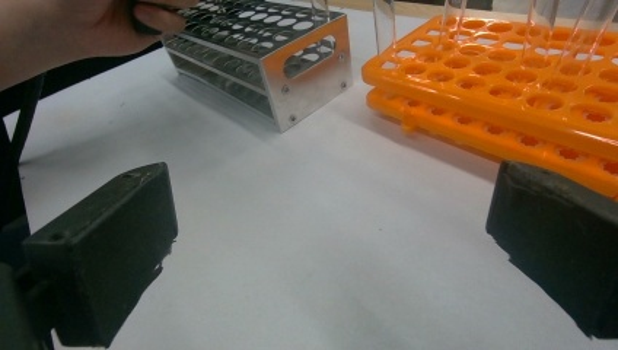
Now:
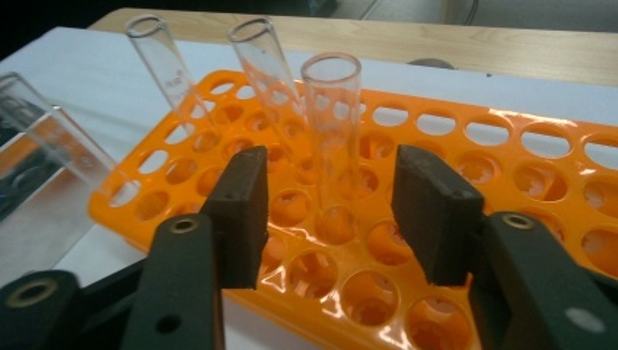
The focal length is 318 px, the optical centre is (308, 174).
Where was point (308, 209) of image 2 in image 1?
[535, 78]
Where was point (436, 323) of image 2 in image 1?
out of view
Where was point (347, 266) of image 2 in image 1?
[571, 100]
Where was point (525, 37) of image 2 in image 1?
out of view
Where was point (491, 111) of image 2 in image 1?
out of view
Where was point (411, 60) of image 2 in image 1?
hidden
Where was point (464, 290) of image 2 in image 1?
out of view
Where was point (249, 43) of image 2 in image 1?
out of view
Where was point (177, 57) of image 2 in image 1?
out of view
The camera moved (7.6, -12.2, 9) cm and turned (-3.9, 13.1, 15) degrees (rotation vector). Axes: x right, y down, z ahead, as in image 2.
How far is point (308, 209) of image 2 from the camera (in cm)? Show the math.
In image 1: (535, 78)
Lens distortion: small
With the camera's turn undone = (535, 78) rotated by (3.9, -13.1, -15) degrees = (413, 24)
Parallax in y = 24 - 209 = -185 px
Pixels from centre = 24 - 174 = -150 px
Depth = (focal length * move down - pixels from centre * move ahead) / parallax = (318 * (-12.2) - (-150) * 9) / (-185) = (-3879.6 - (-1350)) / (-185) = -2529.6 / (-185) = 13.7 cm
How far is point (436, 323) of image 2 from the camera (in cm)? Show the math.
In image 1: out of view, so can't triangulate
Estimated depth: about 10.1 cm
